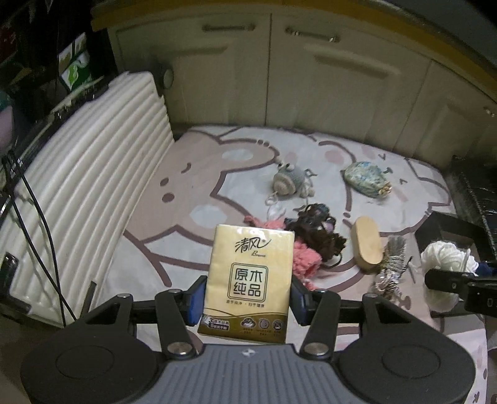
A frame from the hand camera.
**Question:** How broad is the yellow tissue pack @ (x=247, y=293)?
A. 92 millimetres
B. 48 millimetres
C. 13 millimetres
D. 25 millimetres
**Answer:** B

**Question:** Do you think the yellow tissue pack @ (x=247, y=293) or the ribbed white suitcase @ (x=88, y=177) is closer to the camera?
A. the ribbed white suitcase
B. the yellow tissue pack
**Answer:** B

